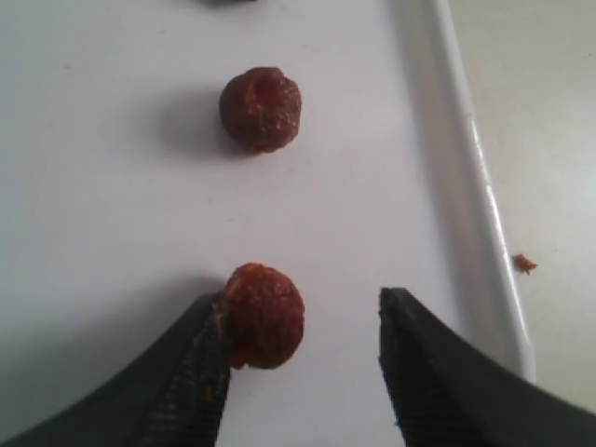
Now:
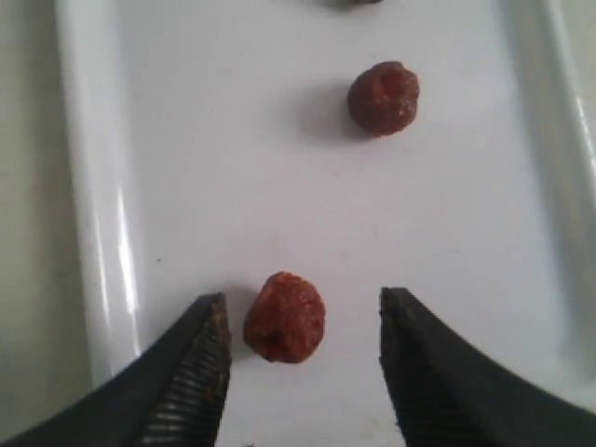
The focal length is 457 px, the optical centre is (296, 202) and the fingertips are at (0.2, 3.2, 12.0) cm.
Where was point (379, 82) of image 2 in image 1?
[253, 90]
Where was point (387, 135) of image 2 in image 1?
[269, 152]
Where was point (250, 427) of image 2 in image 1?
out of view
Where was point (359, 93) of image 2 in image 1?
[231, 101]
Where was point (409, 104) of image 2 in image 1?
[289, 117]
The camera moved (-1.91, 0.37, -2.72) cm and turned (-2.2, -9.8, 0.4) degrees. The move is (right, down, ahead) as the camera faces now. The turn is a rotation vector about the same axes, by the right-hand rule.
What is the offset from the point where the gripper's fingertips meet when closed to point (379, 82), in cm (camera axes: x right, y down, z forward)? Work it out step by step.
Same point in image 1: (253, 90)
Lens distortion: small
With the camera's turn undone = (253, 90) rotated by (2.2, 9.8, -0.4) degrees = (330, 71)
Shift in x = 330 − 379 = -49 px
Pixels from centre = 330 − 296 = 34 px
Depth = (focal length × move right − pixels from centre × move ahead) / shift = (457 × (-1.91) − 34 × (-2.72)) / (-49) = (-872.87 − (-92.48)) / (-49) = -780.39 / (-49) = 15.9 cm
Right of the camera = (x − centre x) × depth / focal length = (379 − 296) × 15.9 / 457 = 2.9 cm
Down from the camera = (y − centre y) × depth / focal length = (82 − 202) × 15.9 / 457 = -4.2 cm
Offset = (right, down, depth) − fingertips = (2.9, -4.2, 15.9) − (0.2, 3.2, 12.0) = (2.7, -7.4, 3.9) cm
Would closing now pinch that exact spot? no
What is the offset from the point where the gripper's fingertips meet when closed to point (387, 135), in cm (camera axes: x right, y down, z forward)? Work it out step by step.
Same point in image 1: (269, 152)
Lens distortion: small
With the camera's turn undone = (269, 152) rotated by (2.2, 9.8, -0.4) degrees = (347, 134)
Shift in x = 347 − 387 = -40 px
Pixels from centre = 347 − 296 = 51 px
Depth = (focal length × move right − pixels from centre × move ahead) / shift = (457 × (-1.91) − 51 × (-2.72)) / (-40) = (-872.87 − (-138.72)) / (-40) = -734.15 / (-40) = 18.4 cm
Right of the camera = (x − centre x) × depth / focal length = (387 − 296) × 18.4 / 457 = 3.7 cm
Down from the camera = (y − centre y) × depth / focal length = (135 − 202) × 18.4 / 457 = -2.7 cm
Offset = (right, down, depth) − fingertips = (3.7, -2.7, 18.4) − (0.2, 3.2, 12.0) = (3.5, -5.9, 6.4) cm
Would closing now pinch that exact spot? no
